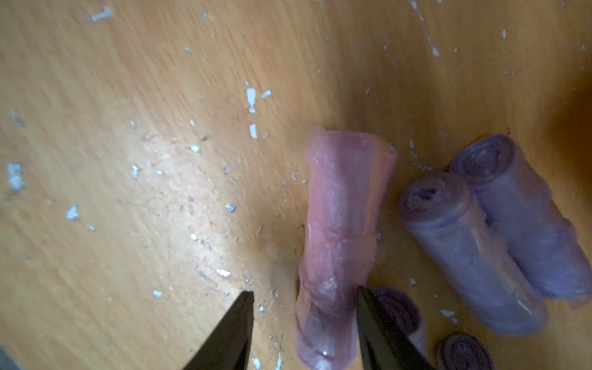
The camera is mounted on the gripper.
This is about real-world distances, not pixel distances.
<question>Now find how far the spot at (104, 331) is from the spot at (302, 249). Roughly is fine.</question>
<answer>Approximately 4 inches</answer>
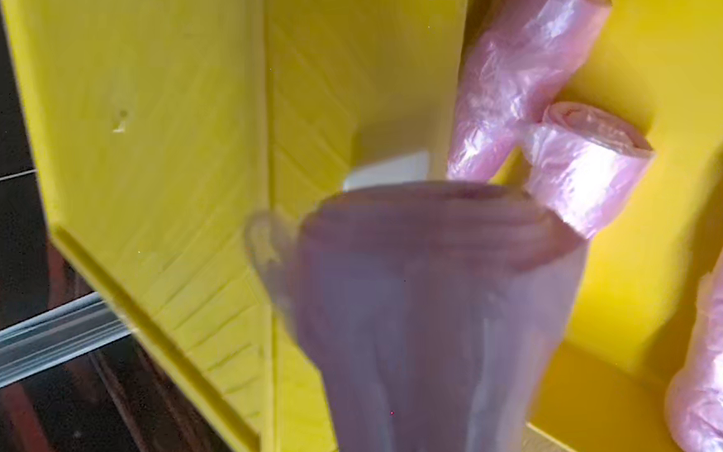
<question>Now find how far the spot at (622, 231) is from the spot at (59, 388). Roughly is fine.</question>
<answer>Approximately 23 inches</answer>
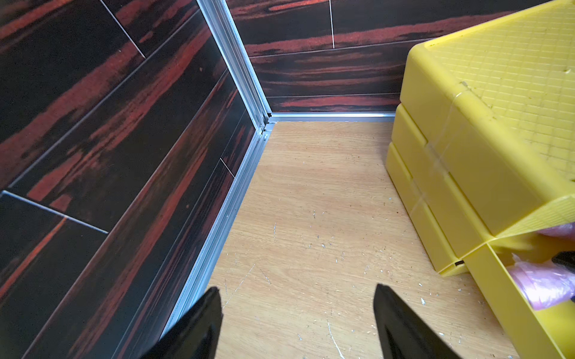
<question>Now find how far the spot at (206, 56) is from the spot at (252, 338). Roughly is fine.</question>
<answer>Approximately 20 inches</answer>
